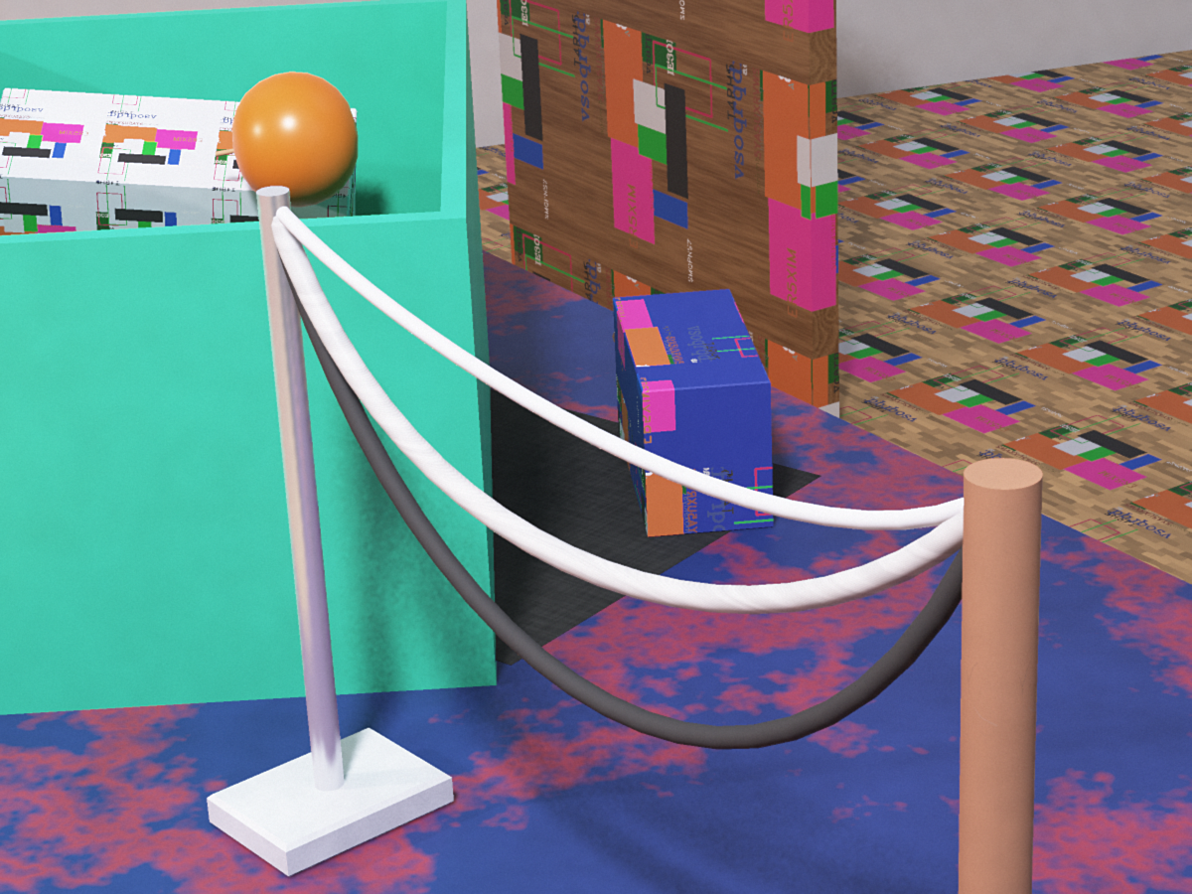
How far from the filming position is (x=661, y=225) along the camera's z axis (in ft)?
11.543

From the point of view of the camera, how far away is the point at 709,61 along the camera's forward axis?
332.5 cm

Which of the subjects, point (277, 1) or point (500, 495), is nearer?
point (500, 495)

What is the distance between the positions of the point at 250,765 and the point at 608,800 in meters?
0.158

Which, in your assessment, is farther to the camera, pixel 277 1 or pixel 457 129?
pixel 277 1

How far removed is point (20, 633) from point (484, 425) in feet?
0.784

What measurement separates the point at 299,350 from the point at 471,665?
0.753 ft

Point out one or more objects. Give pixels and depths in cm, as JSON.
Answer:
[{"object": "box", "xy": [692, 406], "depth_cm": 128.6}]

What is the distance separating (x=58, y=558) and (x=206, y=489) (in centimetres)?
7.3

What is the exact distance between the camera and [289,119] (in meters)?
1.290

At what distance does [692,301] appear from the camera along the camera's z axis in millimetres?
1395

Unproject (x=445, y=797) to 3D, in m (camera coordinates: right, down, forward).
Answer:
(-0.062, 0.144, 1.077)

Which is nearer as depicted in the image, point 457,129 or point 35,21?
point 457,129

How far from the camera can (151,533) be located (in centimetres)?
113.9

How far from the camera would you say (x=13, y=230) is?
1.362 metres

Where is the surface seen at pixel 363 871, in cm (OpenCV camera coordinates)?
(-9.2, 16.8, 103.7)

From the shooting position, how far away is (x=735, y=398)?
4.220 ft

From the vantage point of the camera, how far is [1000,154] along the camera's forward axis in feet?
14.617
